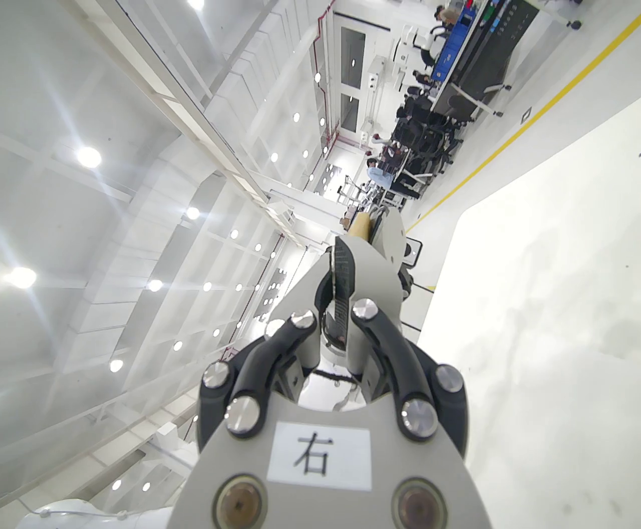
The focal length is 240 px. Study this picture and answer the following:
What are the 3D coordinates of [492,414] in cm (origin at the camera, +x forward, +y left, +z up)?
(26.4, -21.1, -20.3)

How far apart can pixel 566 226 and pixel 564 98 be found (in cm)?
183.6

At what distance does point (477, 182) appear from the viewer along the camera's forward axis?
222.1 cm

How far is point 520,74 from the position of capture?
2.085 meters

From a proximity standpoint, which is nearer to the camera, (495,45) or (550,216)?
(550,216)

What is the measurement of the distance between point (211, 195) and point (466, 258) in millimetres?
4484

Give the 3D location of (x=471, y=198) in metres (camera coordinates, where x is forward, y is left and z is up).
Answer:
(2.209, -1.470, 0.444)

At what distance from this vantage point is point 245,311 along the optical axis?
6488 millimetres

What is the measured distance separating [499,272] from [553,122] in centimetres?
175.3

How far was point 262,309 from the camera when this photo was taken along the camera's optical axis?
6.468 m

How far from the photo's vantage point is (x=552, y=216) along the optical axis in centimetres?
29.4

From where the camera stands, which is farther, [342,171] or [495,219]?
[342,171]

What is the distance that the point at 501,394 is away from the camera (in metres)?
0.263

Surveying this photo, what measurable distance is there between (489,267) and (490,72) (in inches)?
103.42

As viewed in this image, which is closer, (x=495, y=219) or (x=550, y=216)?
(x=550, y=216)

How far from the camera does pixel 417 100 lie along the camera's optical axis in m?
3.042

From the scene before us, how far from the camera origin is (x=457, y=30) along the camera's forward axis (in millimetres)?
1833

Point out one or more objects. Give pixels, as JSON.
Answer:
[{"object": "key", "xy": [327, 300]}, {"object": "padlock", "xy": [361, 226]}]
